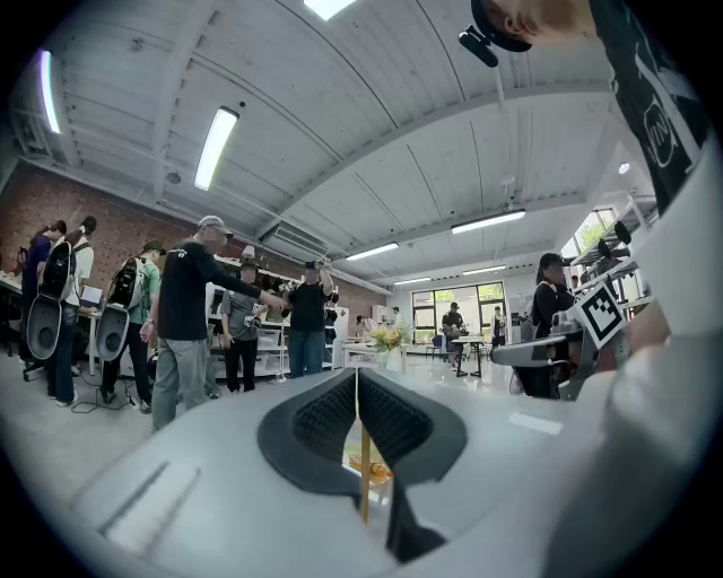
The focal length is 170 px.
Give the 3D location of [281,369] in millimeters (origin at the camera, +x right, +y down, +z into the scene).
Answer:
(-1314, 1459, 2608)

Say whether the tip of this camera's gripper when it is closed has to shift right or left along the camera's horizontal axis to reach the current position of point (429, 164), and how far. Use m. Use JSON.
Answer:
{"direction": "right", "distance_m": 0.894}

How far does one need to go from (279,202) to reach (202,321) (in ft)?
7.743

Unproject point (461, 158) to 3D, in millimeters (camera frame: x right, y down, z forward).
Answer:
(1272, -1567, 1617)

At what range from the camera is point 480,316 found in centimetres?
499.6

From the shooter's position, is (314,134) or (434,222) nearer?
(314,134)

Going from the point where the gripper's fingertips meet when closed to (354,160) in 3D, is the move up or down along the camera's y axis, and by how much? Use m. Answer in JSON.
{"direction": "up", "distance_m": 1.458}

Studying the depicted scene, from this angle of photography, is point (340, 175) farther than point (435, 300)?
No

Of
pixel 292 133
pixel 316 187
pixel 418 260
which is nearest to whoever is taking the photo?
pixel 292 133

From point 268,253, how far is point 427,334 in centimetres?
542.4

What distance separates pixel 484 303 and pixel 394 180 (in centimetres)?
526.2

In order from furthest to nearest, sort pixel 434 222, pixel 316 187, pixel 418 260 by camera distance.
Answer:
pixel 418 260 > pixel 434 222 > pixel 316 187

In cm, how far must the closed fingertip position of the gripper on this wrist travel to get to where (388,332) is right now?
64.2

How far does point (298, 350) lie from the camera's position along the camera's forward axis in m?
1.851

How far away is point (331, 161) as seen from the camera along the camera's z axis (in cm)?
183.3

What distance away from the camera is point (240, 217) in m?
2.770

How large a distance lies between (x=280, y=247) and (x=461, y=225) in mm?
3503

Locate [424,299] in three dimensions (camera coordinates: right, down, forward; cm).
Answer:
(230.2, 50.7, 569.9)

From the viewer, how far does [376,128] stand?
1393mm

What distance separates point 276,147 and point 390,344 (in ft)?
7.701

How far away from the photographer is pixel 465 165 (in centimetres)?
169.7

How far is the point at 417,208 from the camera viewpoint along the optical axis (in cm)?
265.1

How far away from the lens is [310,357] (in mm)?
1800

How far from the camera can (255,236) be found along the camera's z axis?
3.152m

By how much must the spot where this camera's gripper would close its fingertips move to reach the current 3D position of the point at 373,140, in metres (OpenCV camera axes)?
(0.159, -1.660, 1.433)

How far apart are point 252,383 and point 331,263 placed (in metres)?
3.388
